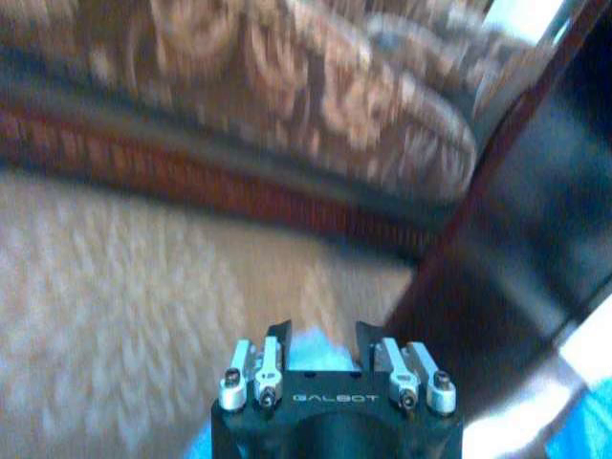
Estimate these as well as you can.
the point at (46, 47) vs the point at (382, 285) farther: the point at (382, 285)
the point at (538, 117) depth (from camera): 49 cm
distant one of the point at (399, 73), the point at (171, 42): the point at (399, 73)
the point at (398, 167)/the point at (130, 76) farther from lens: the point at (398, 167)
